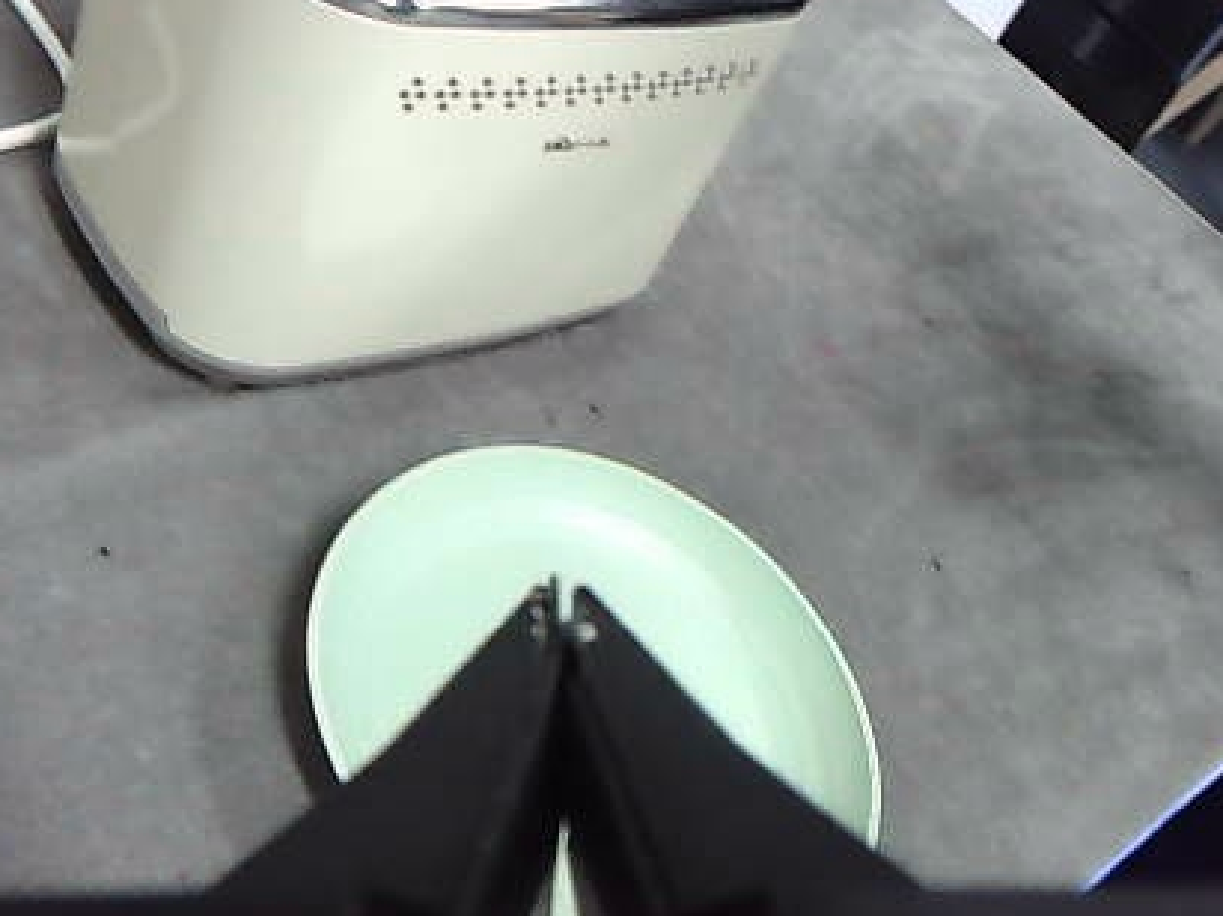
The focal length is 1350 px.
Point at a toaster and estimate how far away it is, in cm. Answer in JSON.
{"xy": [355, 141], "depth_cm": 41.9}
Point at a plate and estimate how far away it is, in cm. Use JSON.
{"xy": [424, 572], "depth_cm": 46.3}
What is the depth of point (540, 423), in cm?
55.2
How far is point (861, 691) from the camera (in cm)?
51.3
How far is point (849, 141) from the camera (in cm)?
84.2
